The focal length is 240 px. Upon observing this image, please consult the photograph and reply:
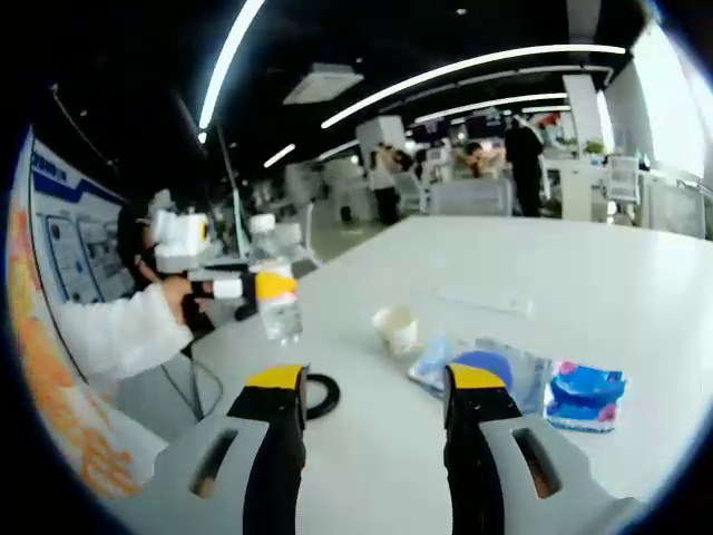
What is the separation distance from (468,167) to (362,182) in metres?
2.70

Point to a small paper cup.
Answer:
(397,329)

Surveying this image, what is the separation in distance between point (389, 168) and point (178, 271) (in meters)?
3.42

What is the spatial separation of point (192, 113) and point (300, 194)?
294.9 centimetres

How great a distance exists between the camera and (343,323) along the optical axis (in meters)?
0.53

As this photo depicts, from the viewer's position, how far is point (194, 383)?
0.42 m

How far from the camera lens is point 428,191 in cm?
296.9

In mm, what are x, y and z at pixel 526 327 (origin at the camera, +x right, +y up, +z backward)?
(286, -119, -350)

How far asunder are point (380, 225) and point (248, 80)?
3.22 meters

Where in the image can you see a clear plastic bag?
(496,365)

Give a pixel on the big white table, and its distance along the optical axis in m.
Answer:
(536, 291), 0.422 m

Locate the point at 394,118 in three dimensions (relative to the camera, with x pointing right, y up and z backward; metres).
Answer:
(0.513, 2.881, -4.112)

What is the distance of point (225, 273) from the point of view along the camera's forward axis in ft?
0.76

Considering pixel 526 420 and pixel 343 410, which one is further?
pixel 343 410

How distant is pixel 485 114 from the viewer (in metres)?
2.53

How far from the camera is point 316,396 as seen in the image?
0.35 metres

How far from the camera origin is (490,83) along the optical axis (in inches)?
140.45

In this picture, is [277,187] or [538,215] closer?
[538,215]

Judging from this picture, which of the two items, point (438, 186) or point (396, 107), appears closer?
point (438, 186)

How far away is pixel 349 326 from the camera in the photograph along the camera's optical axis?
0.52m

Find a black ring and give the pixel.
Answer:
(321, 394)
